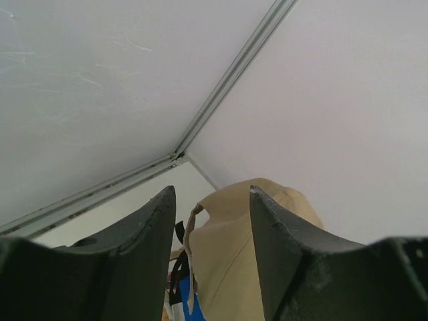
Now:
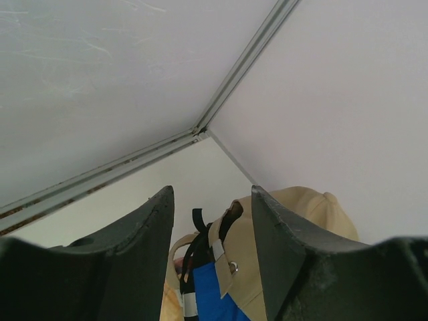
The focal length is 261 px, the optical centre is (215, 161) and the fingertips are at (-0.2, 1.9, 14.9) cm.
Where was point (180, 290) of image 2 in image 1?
[170, 303]
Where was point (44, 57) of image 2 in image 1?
[42, 89]
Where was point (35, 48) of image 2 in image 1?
[35, 82]
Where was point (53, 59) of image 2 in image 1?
[49, 91]
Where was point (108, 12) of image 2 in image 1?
[101, 51]
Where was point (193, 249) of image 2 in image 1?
[180, 262]
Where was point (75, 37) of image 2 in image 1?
[72, 73]
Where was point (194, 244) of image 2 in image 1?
[180, 258]
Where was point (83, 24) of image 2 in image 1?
[79, 61]
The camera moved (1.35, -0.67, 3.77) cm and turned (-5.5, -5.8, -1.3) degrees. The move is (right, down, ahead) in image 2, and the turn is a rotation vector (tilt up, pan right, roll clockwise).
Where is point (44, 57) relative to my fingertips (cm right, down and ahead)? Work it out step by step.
Match in image 1: (42, 89)
Lens distortion: small
With the camera's turn undone = (42, 89) rotated by (5.5, 5.8, 1.3) degrees = (75, 63)
Disparity in x = 75 − 44 = 31 px
Pixels from centre = 75 − 215 = -140 px
Depth = (focal length × move right − pixels from centre × move ahead) ÷ disparity = (261 × 1.35 − (-140) × 3.77) ÷ 31 = (352.35 − (-527.8)) ÷ 31 = 880.15 ÷ 31 = 28.4 cm
Right of the camera ≈ -18.9 cm
Down from the camera ≈ -11.5 cm
From the fingertips = (right, down, depth) − fingertips = (-18.9, -11.5, 28.4) − (-0.2, 1.9, 14.9) = (-18.7, -13.4, 13.5) cm
Between the fingers? no
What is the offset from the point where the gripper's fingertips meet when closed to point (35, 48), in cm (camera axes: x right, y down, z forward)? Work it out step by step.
Match in image 1: (35, 82)
Lens distortion: small
With the camera's turn undone = (35, 82) rotated by (5.5, 5.8, 1.3) degrees = (68, 56)
Disparity in x = 68 − 35 = 33 px
Pixels from centre = 68 − 215 = -147 px
Depth = (focal length × move right − pixels from centre × move ahead) ÷ disparity = (261 × 1.35 − (-147) × 3.77) ÷ 33 = (352.35 − (-554.19)) ÷ 33 = 906.54 ÷ 33 = 27.5 cm
Right of the camera ≈ -19.3 cm
Down from the camera ≈ -12.0 cm
From the fingertips = (right, down, depth) − fingertips = (-19.3, -12.0, 27.5) − (-0.2, 1.9, 14.9) = (-19.1, -13.9, 12.6) cm
Between the fingers? no
